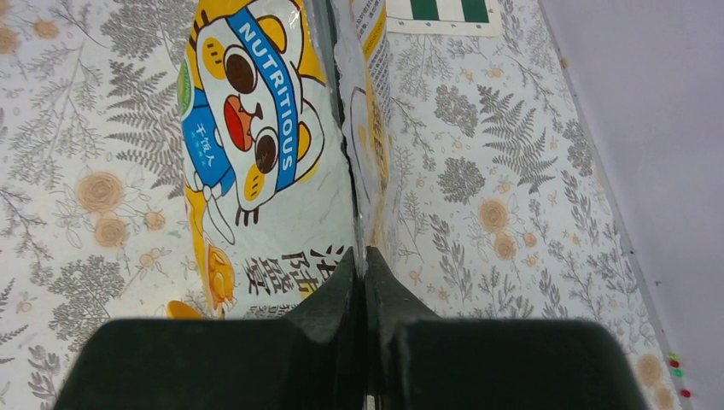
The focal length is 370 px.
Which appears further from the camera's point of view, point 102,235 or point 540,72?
point 540,72

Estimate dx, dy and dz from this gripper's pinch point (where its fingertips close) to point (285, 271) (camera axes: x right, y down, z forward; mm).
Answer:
(-45, 17, 62)

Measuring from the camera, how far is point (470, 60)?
1.587ft

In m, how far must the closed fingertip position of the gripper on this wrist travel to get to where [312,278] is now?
0.062

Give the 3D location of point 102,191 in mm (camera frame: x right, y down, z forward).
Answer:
(-255, -17, 355)

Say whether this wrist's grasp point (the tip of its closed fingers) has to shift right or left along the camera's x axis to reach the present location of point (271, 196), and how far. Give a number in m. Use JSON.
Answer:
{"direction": "left", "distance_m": 0.052}

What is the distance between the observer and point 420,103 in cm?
45.5

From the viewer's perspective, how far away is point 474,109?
473 millimetres

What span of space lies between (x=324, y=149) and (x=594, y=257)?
450 millimetres

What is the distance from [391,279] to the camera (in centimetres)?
10.6

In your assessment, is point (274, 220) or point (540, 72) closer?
point (274, 220)

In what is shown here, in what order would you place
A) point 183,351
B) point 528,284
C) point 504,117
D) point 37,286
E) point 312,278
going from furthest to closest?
point 504,117 → point 528,284 → point 37,286 → point 312,278 → point 183,351

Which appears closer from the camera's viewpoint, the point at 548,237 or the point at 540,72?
the point at 548,237

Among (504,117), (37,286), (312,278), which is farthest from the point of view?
(504,117)

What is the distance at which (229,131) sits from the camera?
0.224m

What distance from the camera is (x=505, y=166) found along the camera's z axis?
1.544 ft

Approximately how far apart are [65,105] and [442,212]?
0.409 metres

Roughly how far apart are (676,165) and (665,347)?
0.247m

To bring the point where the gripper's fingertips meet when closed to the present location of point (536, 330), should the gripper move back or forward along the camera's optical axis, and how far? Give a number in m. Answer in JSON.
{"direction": "back", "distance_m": 0.116}

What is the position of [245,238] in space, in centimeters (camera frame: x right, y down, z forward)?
(-7.4, 1.8, 22.7)

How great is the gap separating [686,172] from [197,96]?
0.522 metres

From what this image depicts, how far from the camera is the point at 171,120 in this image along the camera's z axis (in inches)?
15.01

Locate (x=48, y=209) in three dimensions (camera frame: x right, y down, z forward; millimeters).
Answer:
(-297, 0, 342)

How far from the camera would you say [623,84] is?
469 mm

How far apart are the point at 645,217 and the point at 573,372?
0.582 meters

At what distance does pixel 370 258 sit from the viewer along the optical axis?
126 mm

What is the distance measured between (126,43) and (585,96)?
0.578m
